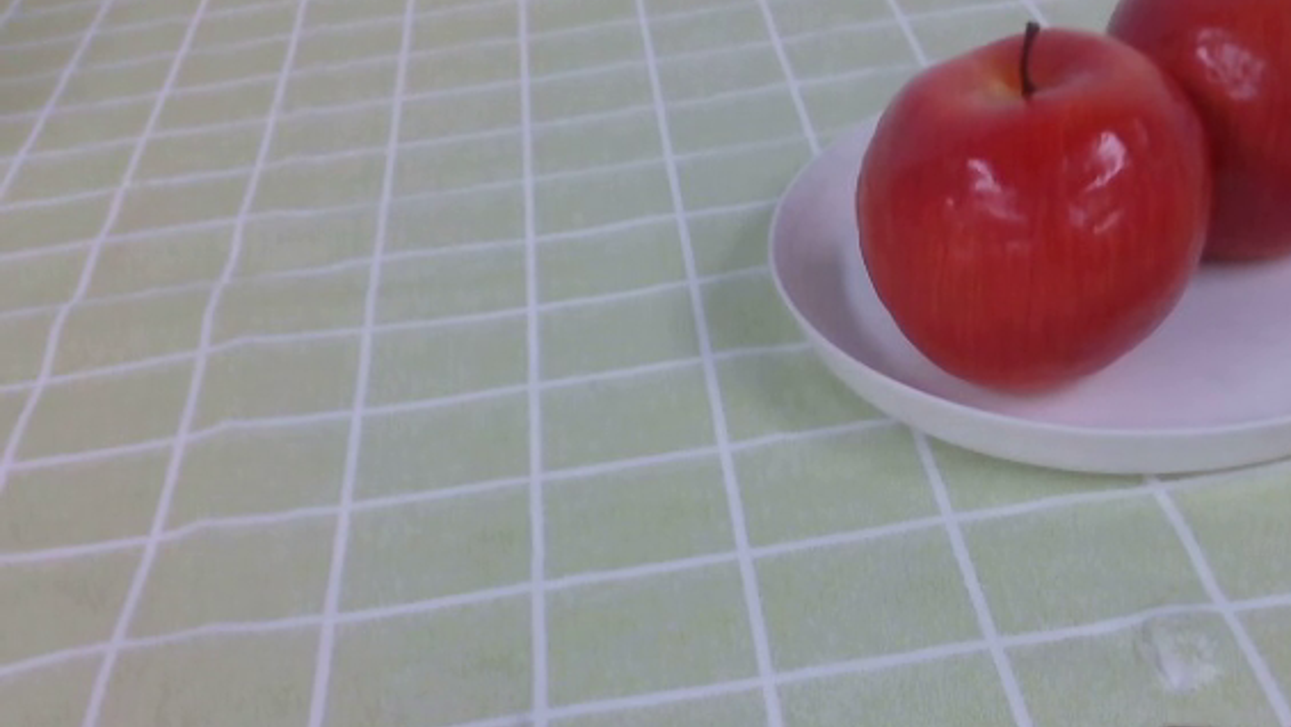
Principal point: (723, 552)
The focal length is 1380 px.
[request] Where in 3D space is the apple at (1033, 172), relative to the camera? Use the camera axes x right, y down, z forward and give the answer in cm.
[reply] (6.7, -8.2, 29.9)
